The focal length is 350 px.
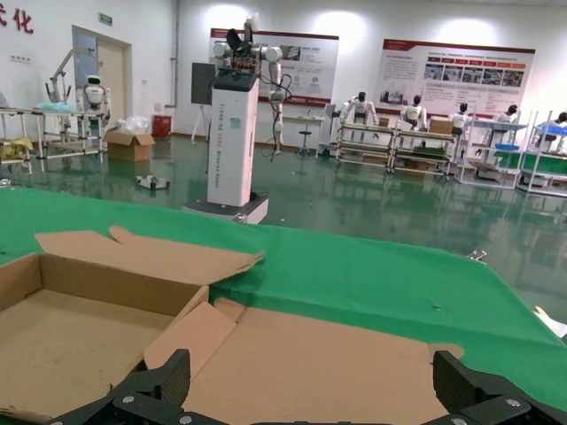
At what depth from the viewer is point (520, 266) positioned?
2711mm

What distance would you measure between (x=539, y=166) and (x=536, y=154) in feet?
0.58

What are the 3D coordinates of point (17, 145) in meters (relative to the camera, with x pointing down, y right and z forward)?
(-0.822, -3.193, 4.085)

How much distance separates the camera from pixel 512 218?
4.03 m

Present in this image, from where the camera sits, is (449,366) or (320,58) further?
(320,58)

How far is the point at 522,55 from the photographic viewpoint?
5.74m

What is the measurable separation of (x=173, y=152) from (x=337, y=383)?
6.25 m

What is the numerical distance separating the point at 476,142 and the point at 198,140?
5199 millimetres

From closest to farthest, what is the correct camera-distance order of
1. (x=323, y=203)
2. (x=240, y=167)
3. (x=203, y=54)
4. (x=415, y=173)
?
(x=240, y=167) < (x=323, y=203) < (x=415, y=173) < (x=203, y=54)

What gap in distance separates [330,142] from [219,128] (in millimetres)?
4315

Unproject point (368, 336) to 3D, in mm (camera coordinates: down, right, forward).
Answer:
(156, 106, 440)

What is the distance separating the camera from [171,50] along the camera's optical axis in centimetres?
702.6

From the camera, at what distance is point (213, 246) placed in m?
0.69

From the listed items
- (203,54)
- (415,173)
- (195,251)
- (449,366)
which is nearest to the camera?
(449,366)

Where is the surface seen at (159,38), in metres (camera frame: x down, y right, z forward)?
(-3.452, -2.475, 6.739)

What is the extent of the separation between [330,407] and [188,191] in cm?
390.0

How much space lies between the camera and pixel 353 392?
342 millimetres

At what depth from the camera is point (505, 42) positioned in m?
5.77

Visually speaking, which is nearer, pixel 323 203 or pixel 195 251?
pixel 195 251

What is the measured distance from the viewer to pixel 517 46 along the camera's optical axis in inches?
226.26

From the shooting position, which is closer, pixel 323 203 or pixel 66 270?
pixel 66 270

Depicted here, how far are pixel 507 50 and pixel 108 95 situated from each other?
6.64 metres

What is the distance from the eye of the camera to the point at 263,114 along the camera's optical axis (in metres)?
6.61
